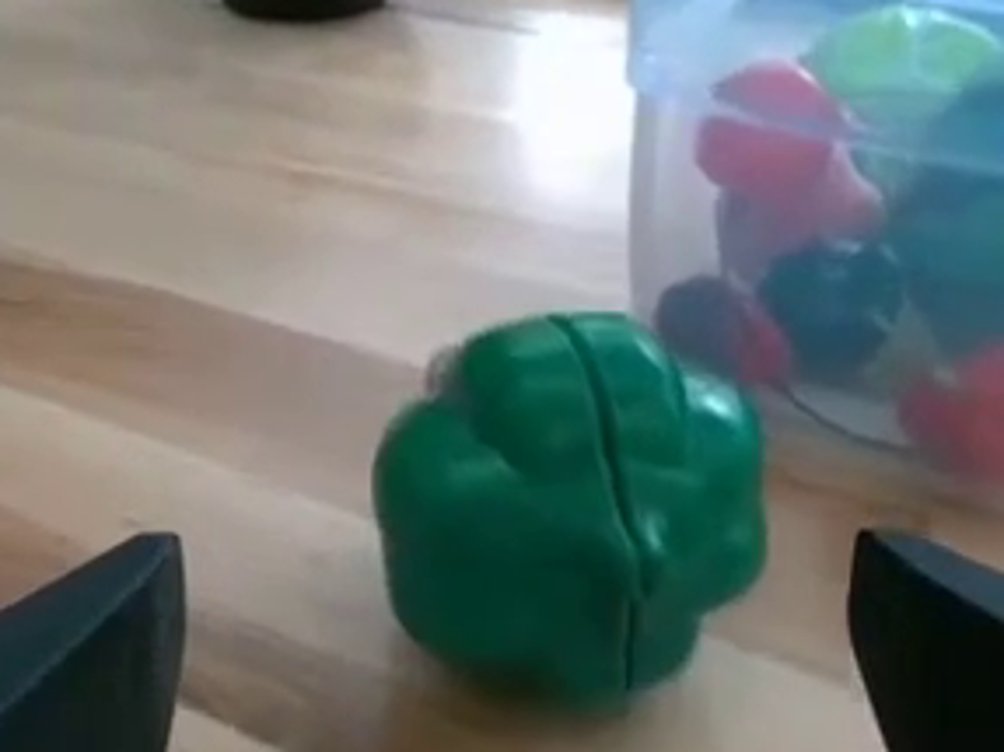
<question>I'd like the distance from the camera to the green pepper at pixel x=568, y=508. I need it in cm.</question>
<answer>12.5</answer>
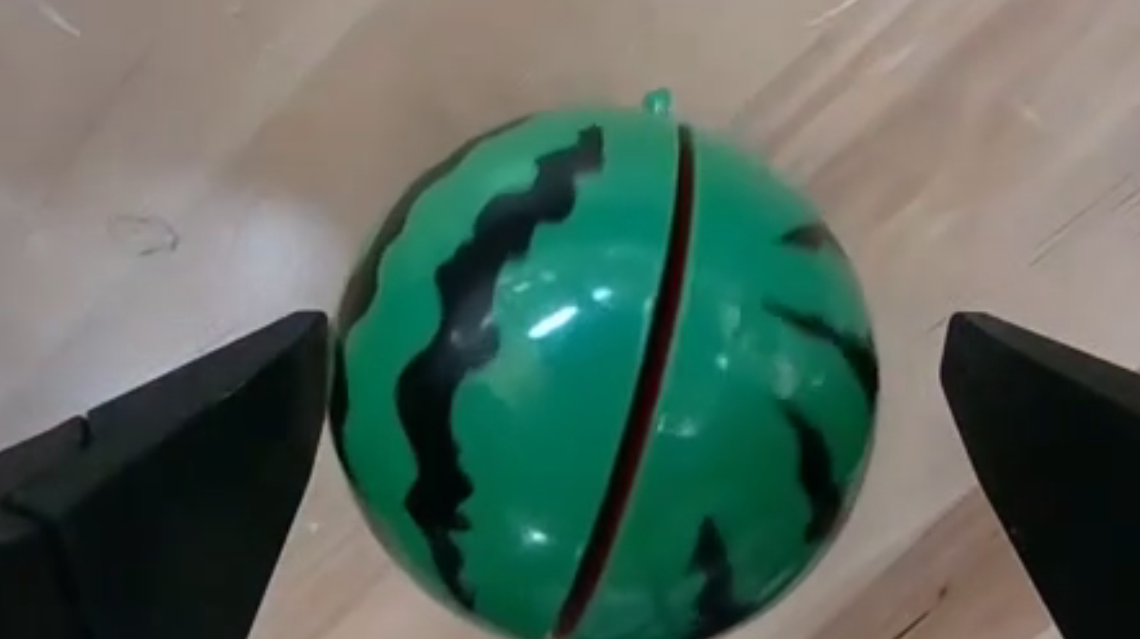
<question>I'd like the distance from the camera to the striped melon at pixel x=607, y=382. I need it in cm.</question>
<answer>8.4</answer>
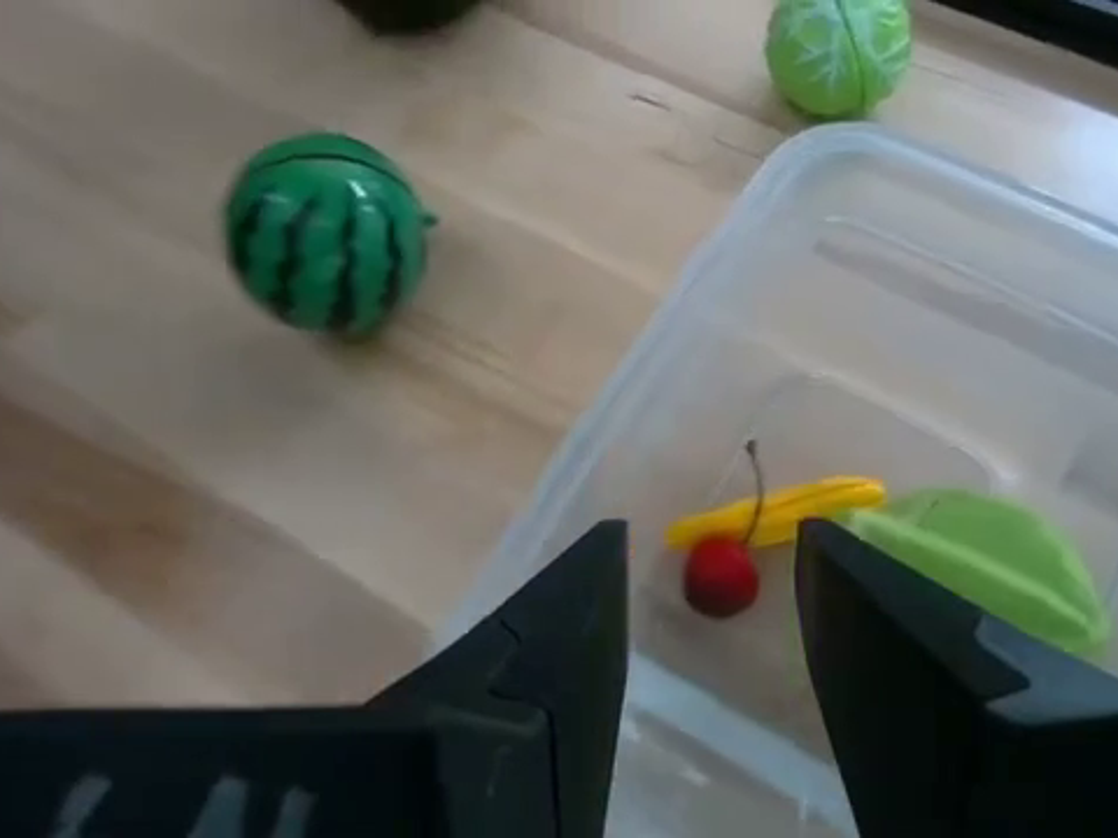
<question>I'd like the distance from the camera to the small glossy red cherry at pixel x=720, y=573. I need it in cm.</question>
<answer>21.9</answer>
